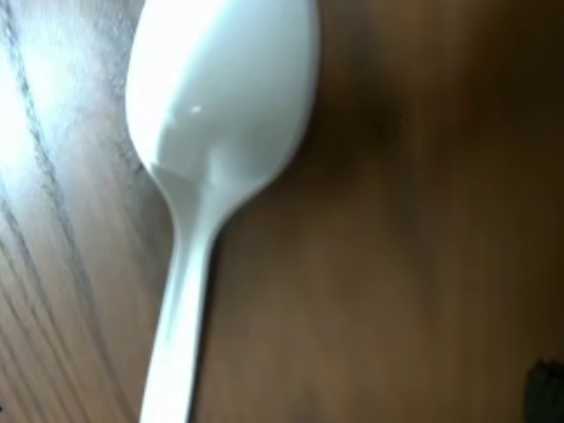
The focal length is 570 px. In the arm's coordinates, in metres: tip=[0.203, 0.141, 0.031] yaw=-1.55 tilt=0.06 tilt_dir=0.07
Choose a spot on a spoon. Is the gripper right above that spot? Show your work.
Spoon: pixel (223, 63)
Spot straight below the gripper: (249, 262)
Error right in the image ~ -0.006 m
Error up in the image ~ 0.047 m
Image right, in the arm's axes = (cos(yaw), sin(yaw)) = (cos(-1.55), sin(-1.55)) = (0.021, -1.000)
Image up, in the arm's axes = (-sin(yaw), cos(yaw)) = (1.000, 0.021)
Move = error right * image right + error up * image up = -0.006 * (0.021, -1.000) + 0.047 * (1.000, 0.021) = (0.047, 0.007) m
Target = tip + move = (0.203, 0.141) + (0.047, 0.007) = (0.250, 0.148) m
Length of the move = sqrt(0.047**2 + 0.007**2) = 0.048 m
Lined up (within 0.02 m)? 0.048 >= 0.02, so no
